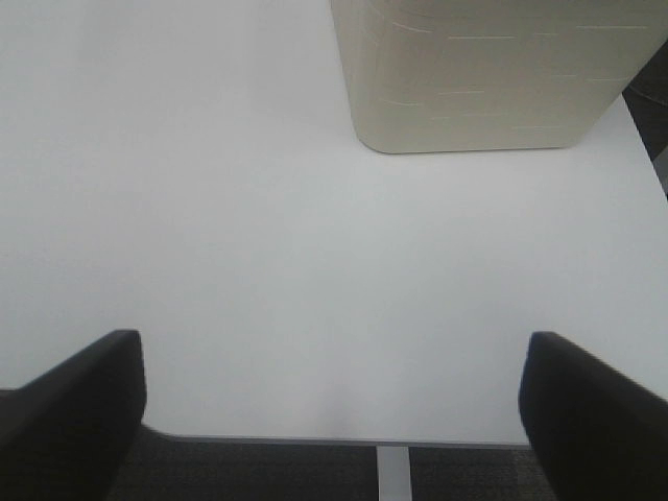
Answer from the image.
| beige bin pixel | (491, 73) |
